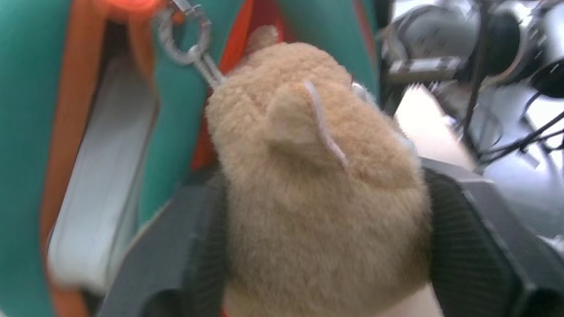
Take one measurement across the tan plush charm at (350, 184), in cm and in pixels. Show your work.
Actual size ≈ 4.1 cm
Opposite edges: (228, 196), (422, 178)
Size in pixels = √((422 − 228)² + (196 − 178)²) = 195 px
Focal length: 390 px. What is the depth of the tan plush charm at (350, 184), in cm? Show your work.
Depth = focal length × actual size / size in pixels = 390 × 4.1 / 195 = 8.2 cm
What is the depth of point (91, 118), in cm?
9.6
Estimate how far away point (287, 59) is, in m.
0.092
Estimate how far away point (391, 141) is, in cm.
8.1
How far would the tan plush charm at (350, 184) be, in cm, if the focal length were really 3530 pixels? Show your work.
Depth = focal length × actual size / size in pixels = 3530 × 4.1 / 195 = 74.2 cm
